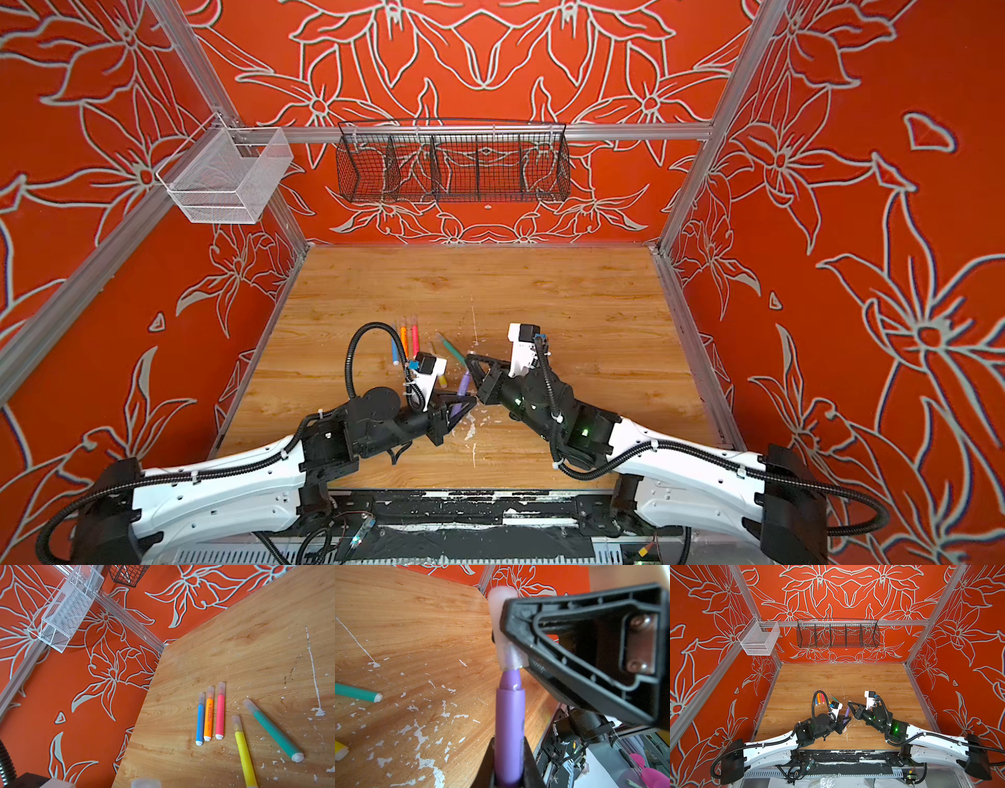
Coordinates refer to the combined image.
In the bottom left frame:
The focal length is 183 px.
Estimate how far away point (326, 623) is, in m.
0.31
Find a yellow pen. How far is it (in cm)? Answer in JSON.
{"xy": [244, 758], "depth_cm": 30.5}
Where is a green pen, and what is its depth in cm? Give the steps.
Pixel: (275, 733)
Endpoints: (244, 700), (301, 760)
Size in pixels = sqrt((301 - 244)**2 + (760 - 700)**2) = 83 px
Real size ~ 13.3 cm
Distance from the camera = focal length * real size / size in pixels = 183 * 13.3 / 83 = 29.3 cm
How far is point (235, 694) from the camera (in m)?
0.40
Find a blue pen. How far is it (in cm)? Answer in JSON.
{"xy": [200, 723], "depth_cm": 42.7}
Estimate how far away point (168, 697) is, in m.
0.62
